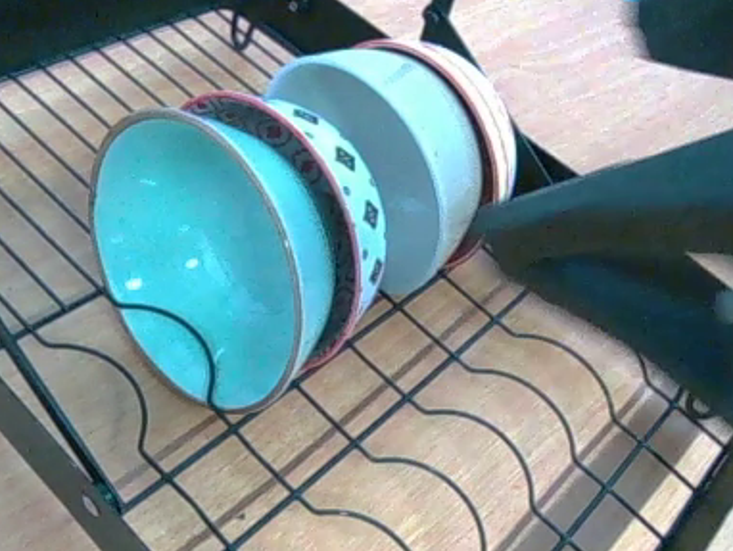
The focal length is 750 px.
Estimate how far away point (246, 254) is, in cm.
32.9
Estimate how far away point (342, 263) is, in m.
0.279
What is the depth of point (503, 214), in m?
0.147
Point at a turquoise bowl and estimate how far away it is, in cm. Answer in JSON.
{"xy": [208, 231], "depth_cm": 33.1}
